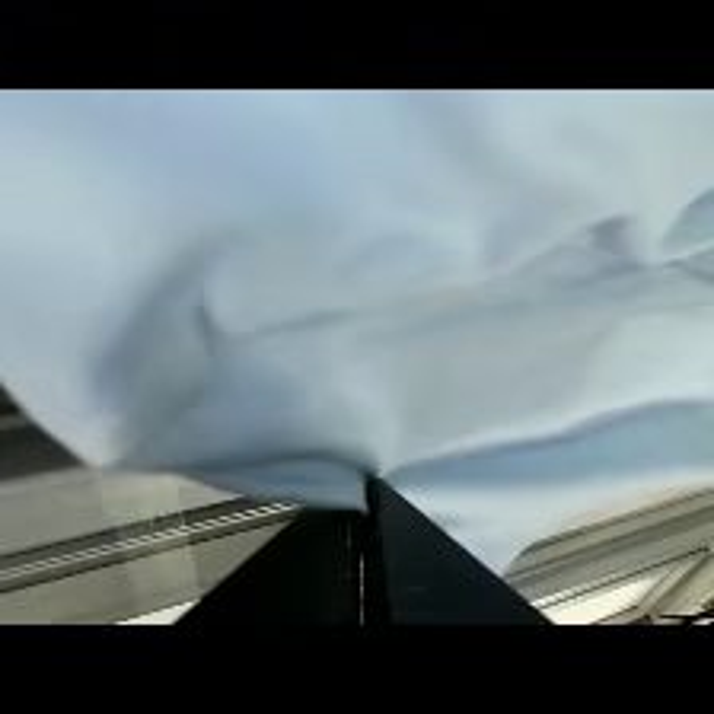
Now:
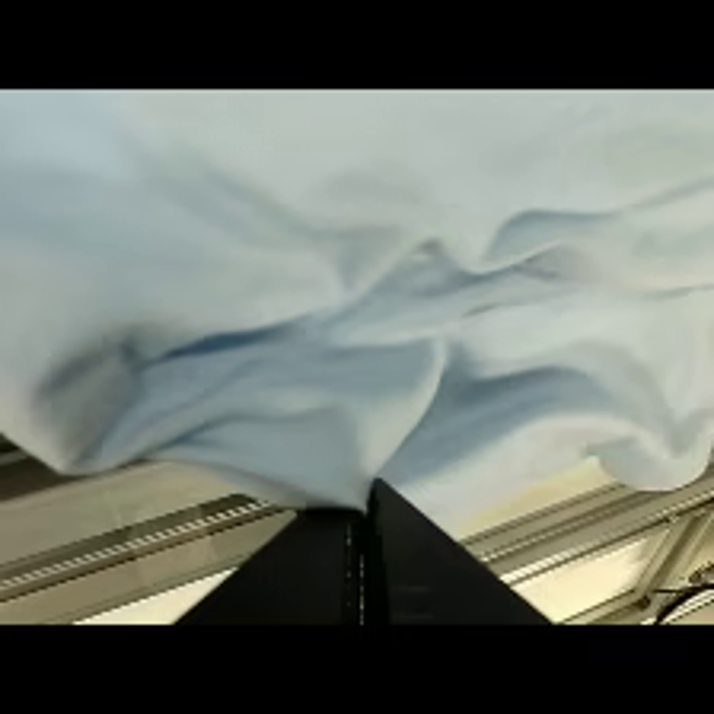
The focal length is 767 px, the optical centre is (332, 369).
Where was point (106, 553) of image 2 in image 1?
[105, 551]
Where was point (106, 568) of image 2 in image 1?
[101, 568]
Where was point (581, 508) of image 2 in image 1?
[608, 535]
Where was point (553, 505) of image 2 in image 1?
[580, 529]
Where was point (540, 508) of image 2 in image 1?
[567, 532]
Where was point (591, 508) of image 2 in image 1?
[617, 536]
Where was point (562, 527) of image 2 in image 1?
[586, 554]
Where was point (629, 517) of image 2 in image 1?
[654, 550]
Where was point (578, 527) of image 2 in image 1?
[602, 556]
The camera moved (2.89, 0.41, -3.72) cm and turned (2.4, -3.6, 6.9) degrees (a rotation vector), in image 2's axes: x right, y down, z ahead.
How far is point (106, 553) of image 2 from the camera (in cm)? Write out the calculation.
Match in image 1: (105, 551)
Lens distortion: small
With the camera's turn undone = (105, 551) rotated by (-2.4, 3.6, -6.9) degrees = (179, 605)
Disparity in x = 179 - 106 = 73 px
Pixels from centre = 179 - 332 = -153 px
Depth = (focal length × move right - pixels from centre × move ahead) / disparity = (767 × 2.89 - (-153) × (-3.72)) / 73 = (2216.63 - 569.16) / 73 = 1647.47 / 73 = 22.6 cm
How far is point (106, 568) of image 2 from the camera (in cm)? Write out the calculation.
Match in image 1: (101, 568)
Lens distortion: small
With the camera's turn undone = (101, 568) rotated by (-2.4, 3.6, -6.9) degrees = (177, 623)
Disparity in x = 177 - 106 = 71 px
Pixels from centre = 177 - 332 = -155 px
Depth = (focal length × move right - pixels from centre × move ahead) / disparity = (767 × 2.89 - (-155) × (-3.72)) / 71 = (2216.63 - 576.6) / 71 = 1640.03 / 71 = 23.1 cm
